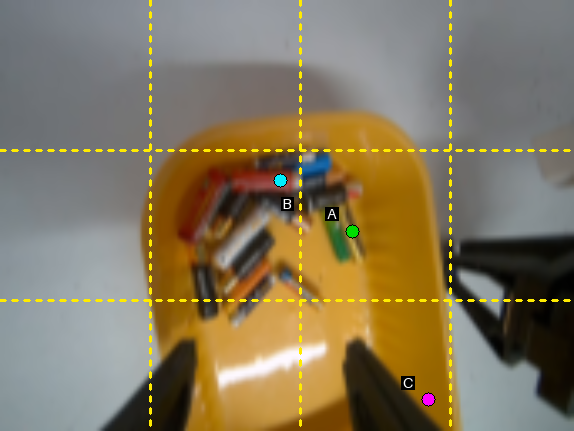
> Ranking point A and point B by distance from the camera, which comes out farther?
point A
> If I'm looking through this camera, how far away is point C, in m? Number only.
0.174
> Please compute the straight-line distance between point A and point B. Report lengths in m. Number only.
0.073
